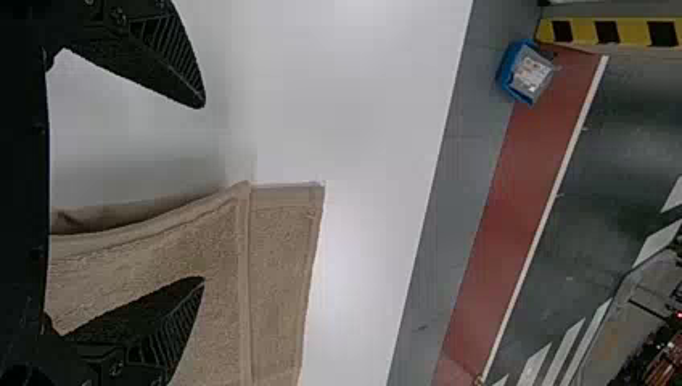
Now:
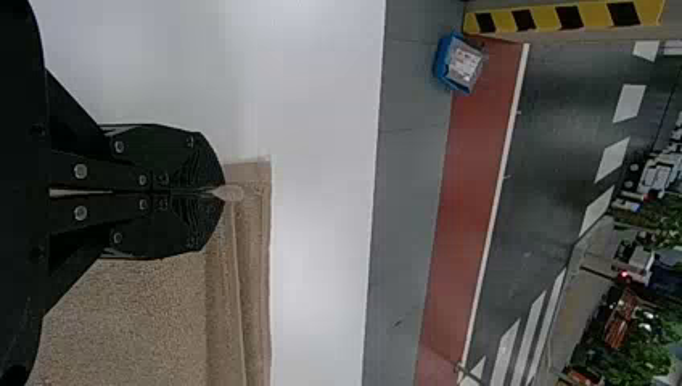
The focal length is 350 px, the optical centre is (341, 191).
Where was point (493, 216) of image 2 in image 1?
[538, 234]
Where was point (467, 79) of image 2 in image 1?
[532, 90]
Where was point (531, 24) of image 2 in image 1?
[615, 38]
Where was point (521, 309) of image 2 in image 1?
[555, 333]
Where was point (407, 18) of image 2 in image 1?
[477, 21]
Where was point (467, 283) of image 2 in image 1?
[500, 299]
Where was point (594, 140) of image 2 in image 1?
[667, 166]
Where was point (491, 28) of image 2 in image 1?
[568, 37]
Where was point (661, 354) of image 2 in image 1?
out of view
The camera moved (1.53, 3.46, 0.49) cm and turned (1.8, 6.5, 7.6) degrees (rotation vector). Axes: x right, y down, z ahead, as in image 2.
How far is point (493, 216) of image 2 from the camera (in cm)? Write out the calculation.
Same point in image 1: (538, 234)
Lens distortion: small
With the camera's turn undone = (538, 234) rotated by (-1.8, -6.5, -7.6) degrees = (494, 220)
Shift in y = 220 - 216 = 4 px, too small to triangulate
Estimated depth ≈ 286.7 cm
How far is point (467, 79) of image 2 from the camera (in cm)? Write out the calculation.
Same point in image 1: (532, 90)
Lens distortion: small
With the camera's turn undone = (532, 90) rotated by (-1.8, -6.5, -7.6) degrees = (469, 86)
Shift in y = 86 - 79 = 7 px, too small to triangulate
Estimated depth ≈ 177.5 cm
